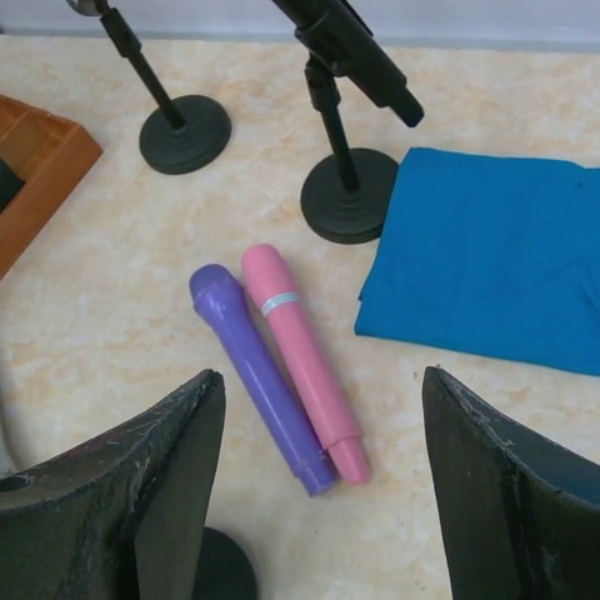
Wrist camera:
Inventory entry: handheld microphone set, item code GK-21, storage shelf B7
Depth of the folded blue cloth at (521, 256) from the viewer?
=> 48.4 centimeters
length the pink microphone at (301, 355) please
=> 23.4 centimeters
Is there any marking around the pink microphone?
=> Yes, a pale silvery band
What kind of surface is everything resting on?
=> A beige, marbled surface
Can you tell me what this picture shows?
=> A gripper's dark fingers reach over a beige surface with a purple and a pink microphone side by side, a blue cloth, black stands and part of a wooden tray.
Any idea how far the folded blue cloth at (521, 256) is from the purple microphone at (258, 375)?
=> 25.6 centimeters
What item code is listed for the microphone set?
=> GK-21
The black microphone at (351, 49) or the purple microphone at (258, 375), farther from camera?
=> The purple microphone
